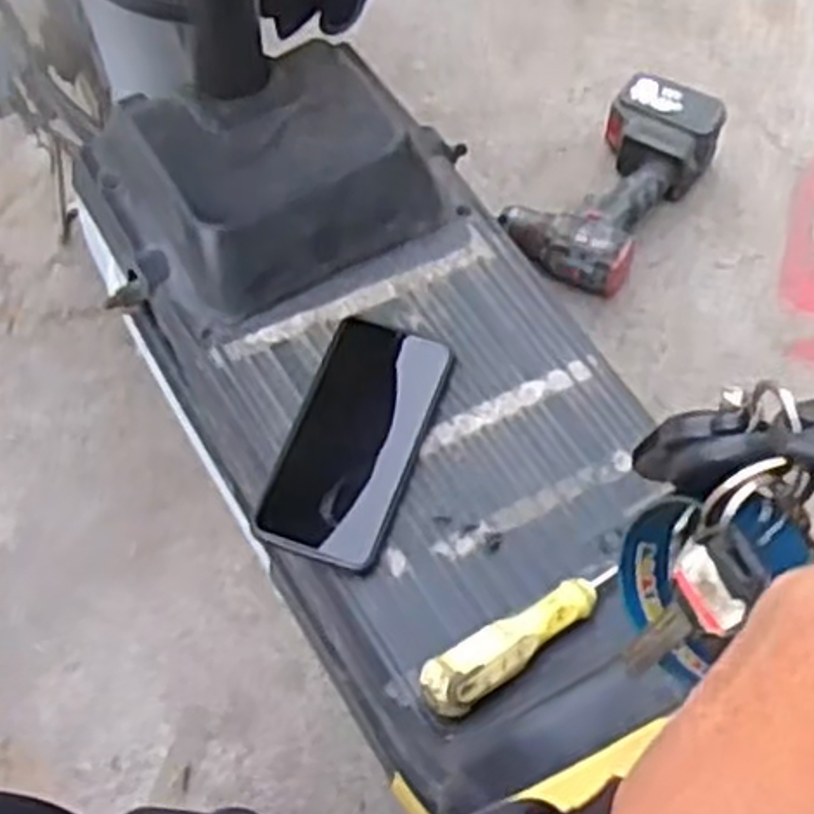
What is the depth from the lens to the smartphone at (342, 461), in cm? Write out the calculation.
Edge pixels: (400, 327), (306, 557)
Real size parallel to the image plane ≈ 15.3 cm
Size in pixels = √((400 − 306)² + (557 − 327)²) = 248 px
Focal length ≈ 1120 px
Depth = focal length × real size ÷ size in pixels = 1120 × 15.3 ÷ 248 = 69.1 cm
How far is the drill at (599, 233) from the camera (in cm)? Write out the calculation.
Edge pixels: (713, 96), (540, 272)
Real size parallel to the image plane ≈ 25.8 cm
Size in pixels = √((713 − 540)² + (272 − 96)²) = 247 px
Depth = focal length × real size ÷ size in pixels = 1120 × 25.8 ÷ 247 = 117.0 cm
